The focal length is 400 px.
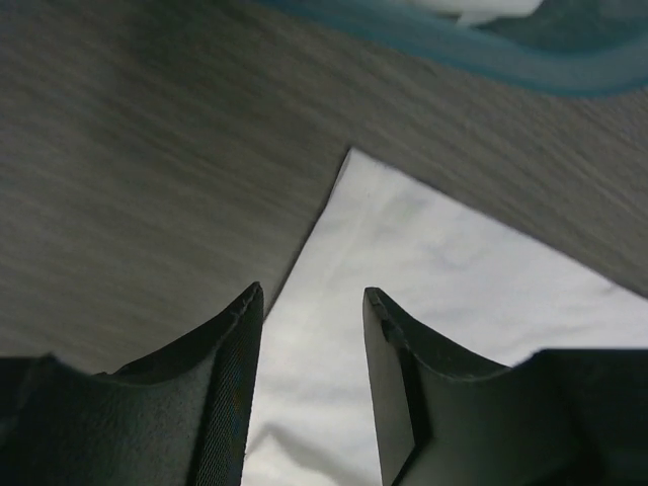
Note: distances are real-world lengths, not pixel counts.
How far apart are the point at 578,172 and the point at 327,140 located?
152 mm

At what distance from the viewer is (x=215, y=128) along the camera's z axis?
18.7 centimetres

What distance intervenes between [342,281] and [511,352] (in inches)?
5.11

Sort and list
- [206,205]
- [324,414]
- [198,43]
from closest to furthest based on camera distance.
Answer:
[198,43] < [206,205] < [324,414]

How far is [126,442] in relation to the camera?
4.6 centimetres

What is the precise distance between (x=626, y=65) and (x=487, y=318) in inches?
6.15

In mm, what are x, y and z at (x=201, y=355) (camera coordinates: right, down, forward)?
(-25, 23, 82)

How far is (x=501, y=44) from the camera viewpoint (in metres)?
0.126

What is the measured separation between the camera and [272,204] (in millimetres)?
202

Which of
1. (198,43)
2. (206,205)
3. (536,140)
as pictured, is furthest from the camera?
(536,140)

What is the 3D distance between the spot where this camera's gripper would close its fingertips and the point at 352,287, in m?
0.077

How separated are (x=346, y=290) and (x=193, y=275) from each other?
3.25 inches

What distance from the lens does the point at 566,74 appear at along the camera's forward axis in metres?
0.131

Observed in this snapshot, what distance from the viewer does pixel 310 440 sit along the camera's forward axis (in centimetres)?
25.0

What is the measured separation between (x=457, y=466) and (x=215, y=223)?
6.47 inches

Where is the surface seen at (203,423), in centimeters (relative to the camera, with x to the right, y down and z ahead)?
(-2.0, 3.0, 6.5)

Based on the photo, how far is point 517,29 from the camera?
160 mm

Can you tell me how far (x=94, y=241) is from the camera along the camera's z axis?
0.190 metres

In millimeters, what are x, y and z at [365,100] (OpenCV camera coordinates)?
(20, -72, 196)

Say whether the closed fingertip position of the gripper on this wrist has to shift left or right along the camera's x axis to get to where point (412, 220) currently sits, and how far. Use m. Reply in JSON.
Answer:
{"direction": "right", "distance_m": 0.052}

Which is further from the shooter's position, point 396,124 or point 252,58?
point 396,124

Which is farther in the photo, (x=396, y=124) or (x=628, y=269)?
(x=628, y=269)

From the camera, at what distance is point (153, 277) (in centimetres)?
20.1

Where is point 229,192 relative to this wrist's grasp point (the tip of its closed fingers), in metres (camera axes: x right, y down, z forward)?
(-0.044, -0.044, 0.047)

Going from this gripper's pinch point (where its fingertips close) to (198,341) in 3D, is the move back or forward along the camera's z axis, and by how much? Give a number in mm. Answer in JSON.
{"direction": "back", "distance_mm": 59}

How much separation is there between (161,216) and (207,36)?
8.5cm

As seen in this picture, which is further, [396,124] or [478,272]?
[478,272]
